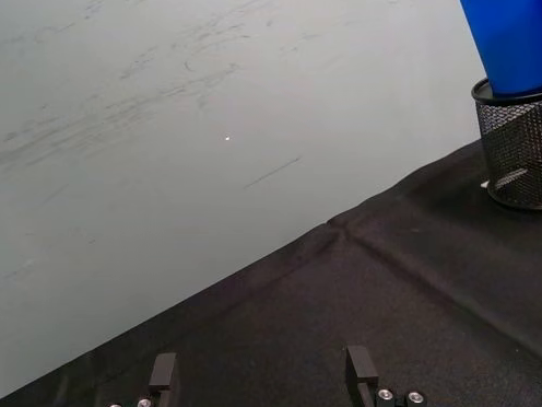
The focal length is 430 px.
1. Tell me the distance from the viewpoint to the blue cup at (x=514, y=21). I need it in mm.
299 millimeters
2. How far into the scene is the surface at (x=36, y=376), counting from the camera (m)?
0.683 meters
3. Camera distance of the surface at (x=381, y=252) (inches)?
14.9 inches
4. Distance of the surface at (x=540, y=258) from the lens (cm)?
31.9 centimeters
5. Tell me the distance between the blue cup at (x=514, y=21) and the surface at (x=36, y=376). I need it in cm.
78.4 centimeters
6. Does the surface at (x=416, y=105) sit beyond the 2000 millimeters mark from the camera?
No
